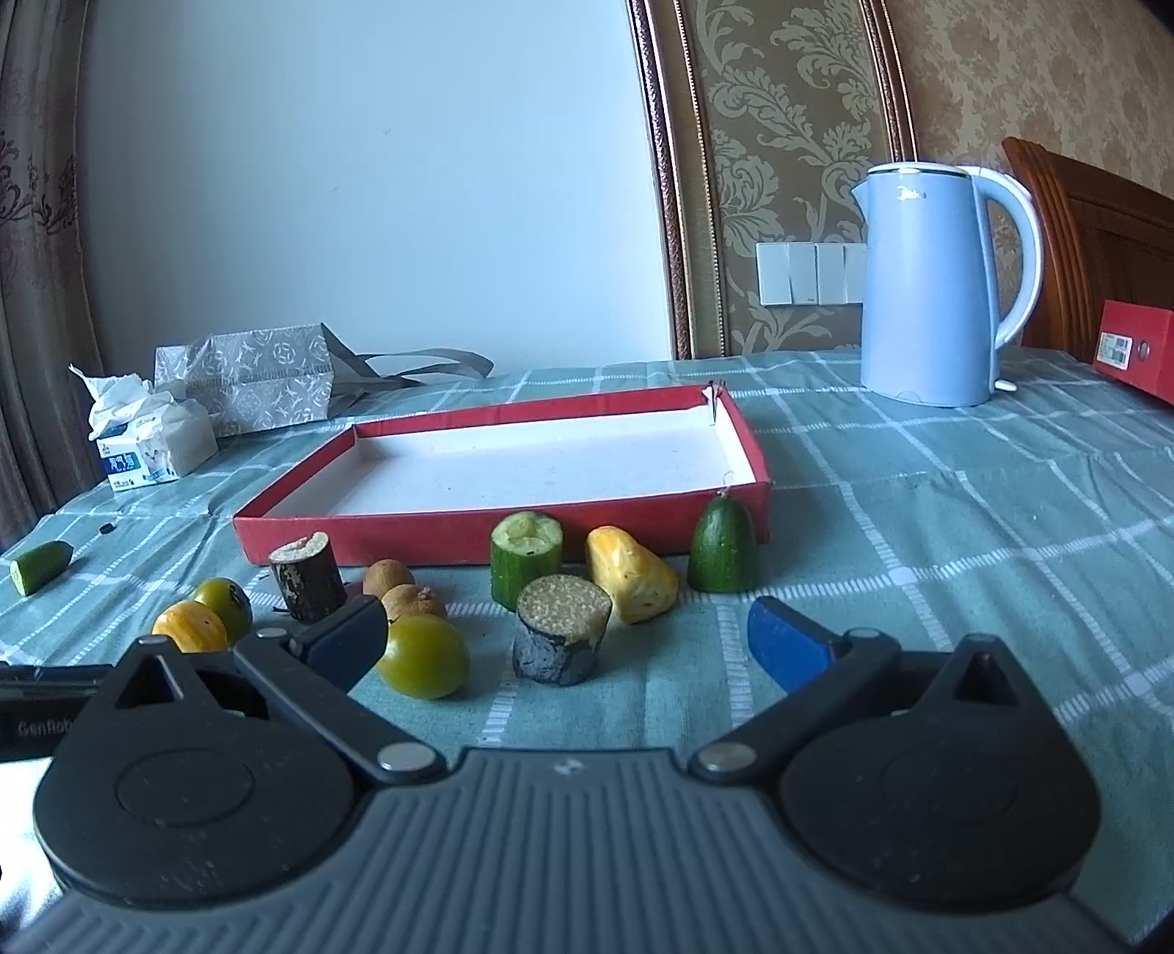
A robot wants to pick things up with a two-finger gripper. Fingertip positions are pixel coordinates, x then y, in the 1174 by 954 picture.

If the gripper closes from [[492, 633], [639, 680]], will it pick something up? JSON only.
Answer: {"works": true}

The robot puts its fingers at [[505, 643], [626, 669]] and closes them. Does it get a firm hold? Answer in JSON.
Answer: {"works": true}

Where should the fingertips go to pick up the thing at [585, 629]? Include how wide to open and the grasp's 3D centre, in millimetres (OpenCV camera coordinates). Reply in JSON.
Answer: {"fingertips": [[489, 659], [641, 635]], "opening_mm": 62, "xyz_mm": [0, 72, 208]}

